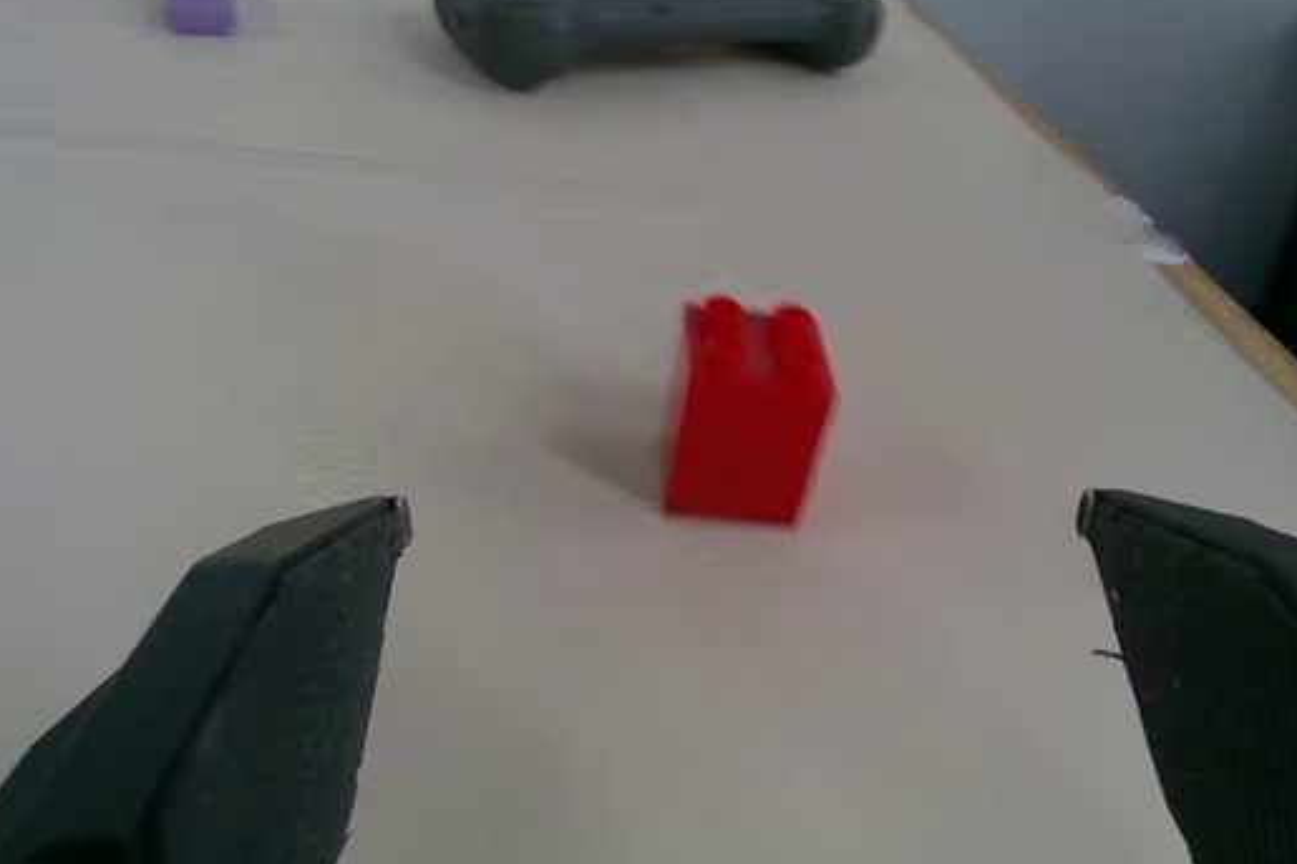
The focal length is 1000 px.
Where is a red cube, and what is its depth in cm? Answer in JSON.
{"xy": [754, 414], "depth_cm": 21.5}
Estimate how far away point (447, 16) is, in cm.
43.5
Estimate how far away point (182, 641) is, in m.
0.066
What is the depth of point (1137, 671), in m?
0.091
